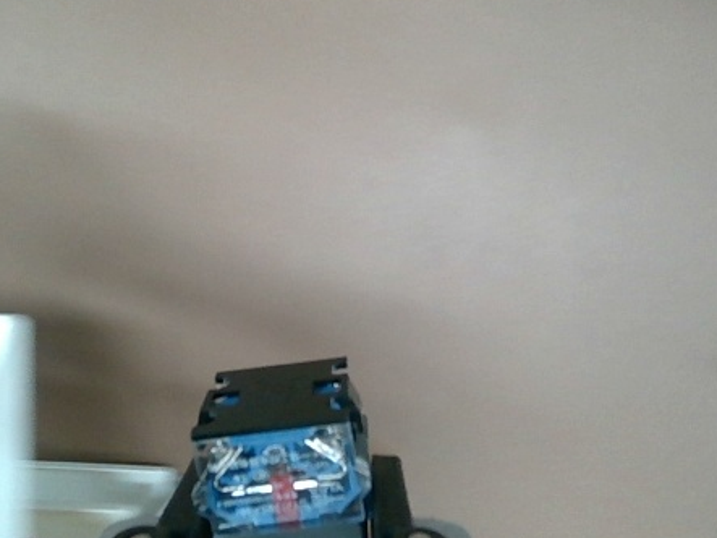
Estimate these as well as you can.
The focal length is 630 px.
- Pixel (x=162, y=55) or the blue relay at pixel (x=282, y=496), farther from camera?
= pixel (x=162, y=55)
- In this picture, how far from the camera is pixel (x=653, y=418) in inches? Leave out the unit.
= 18.2
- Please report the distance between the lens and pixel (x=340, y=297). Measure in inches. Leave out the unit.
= 18.3
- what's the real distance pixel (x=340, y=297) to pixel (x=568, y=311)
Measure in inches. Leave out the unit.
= 6.6
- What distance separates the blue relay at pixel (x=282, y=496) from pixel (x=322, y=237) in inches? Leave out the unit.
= 13.4
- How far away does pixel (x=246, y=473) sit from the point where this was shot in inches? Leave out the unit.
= 5.1
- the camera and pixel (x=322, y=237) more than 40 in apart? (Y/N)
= N
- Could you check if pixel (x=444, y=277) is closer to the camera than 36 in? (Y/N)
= Y
